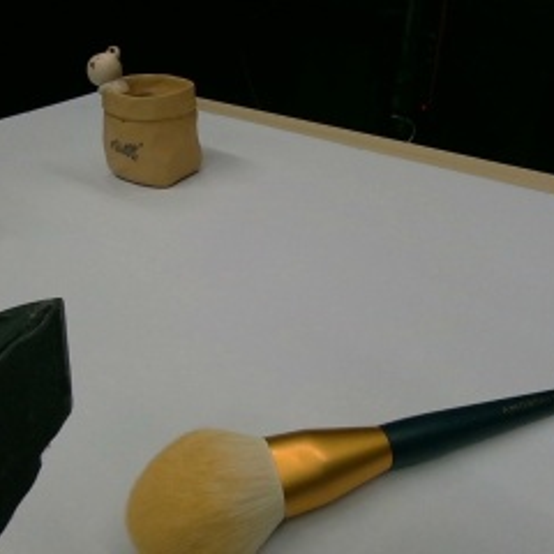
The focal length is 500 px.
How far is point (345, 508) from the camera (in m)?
0.186
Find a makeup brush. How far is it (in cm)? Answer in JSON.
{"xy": [317, 467], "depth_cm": 18.1}
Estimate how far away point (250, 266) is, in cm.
32.4
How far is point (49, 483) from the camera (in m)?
0.196
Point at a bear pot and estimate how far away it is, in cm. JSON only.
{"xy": [148, 128], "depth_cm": 39.9}
